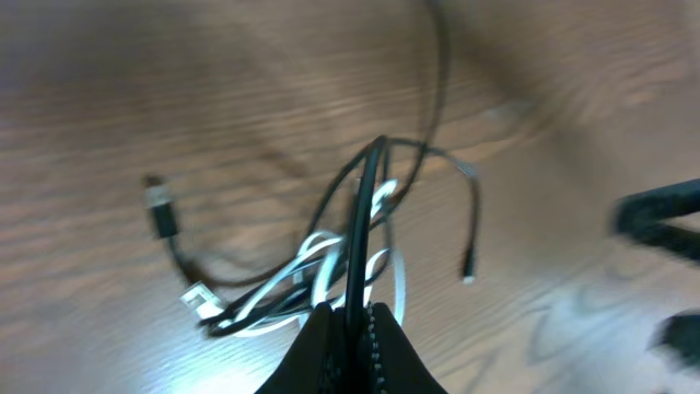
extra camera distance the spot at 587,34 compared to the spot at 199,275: 22.9 cm
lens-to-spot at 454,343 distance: 32.6 cm
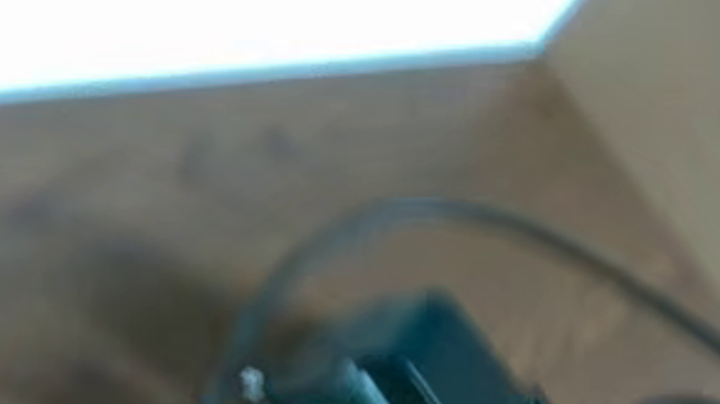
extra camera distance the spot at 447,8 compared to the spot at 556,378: 14.7 cm
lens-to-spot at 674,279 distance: 88.2 cm
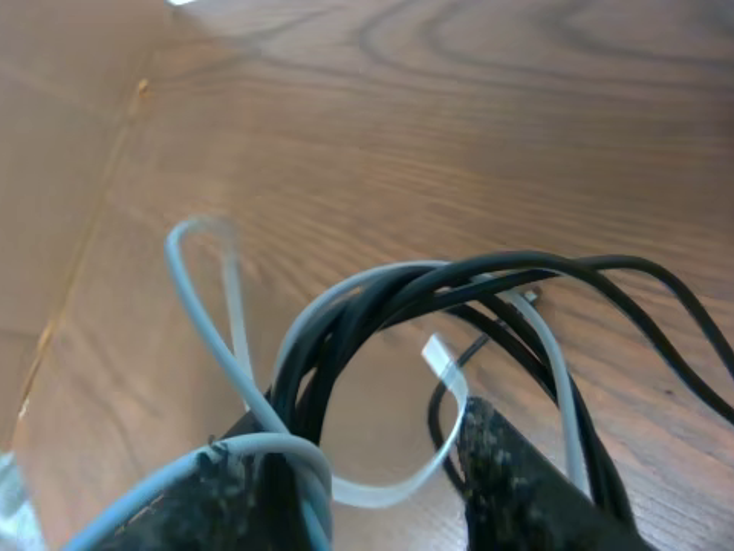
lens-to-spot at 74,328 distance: 75.6 cm
